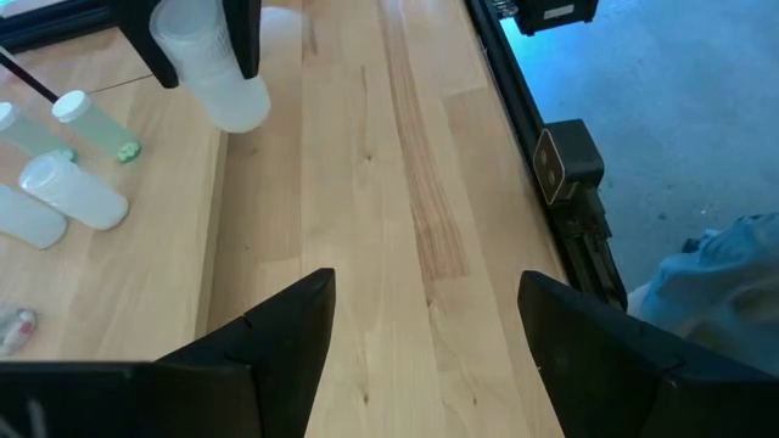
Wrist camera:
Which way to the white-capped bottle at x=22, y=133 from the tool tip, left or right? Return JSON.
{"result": "left"}

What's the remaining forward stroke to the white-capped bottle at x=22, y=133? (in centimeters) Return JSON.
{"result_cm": 23.3}

